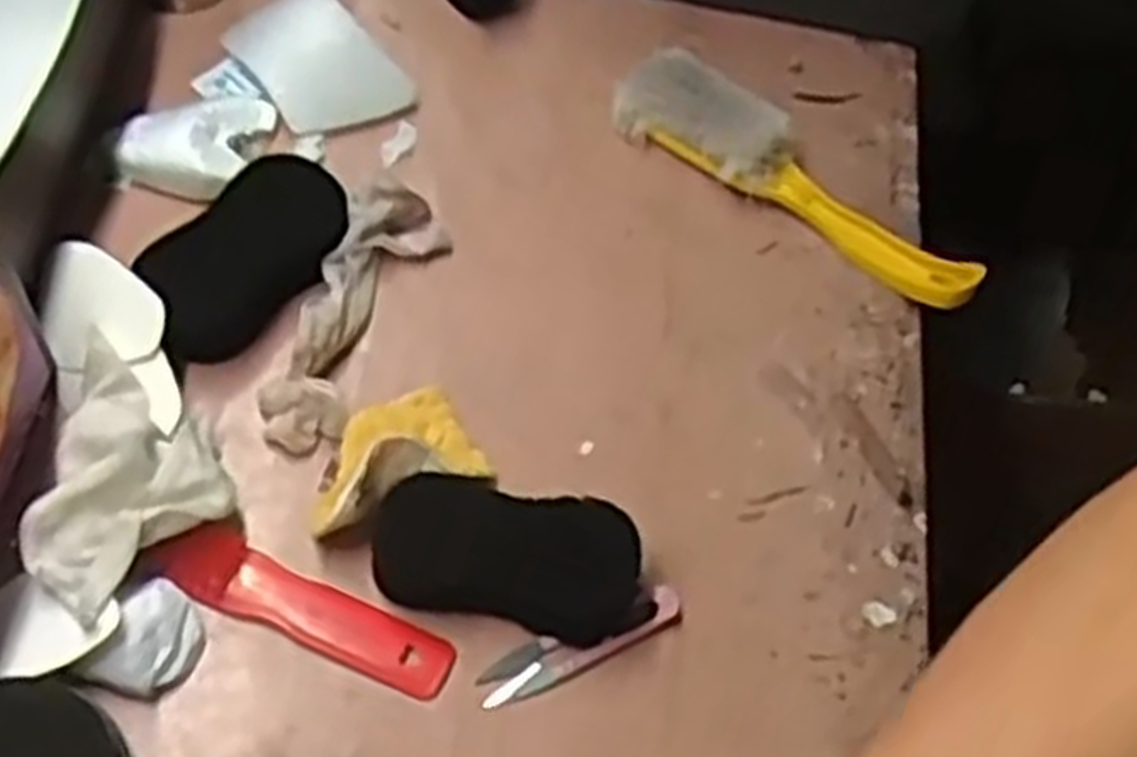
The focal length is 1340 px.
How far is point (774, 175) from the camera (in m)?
0.739
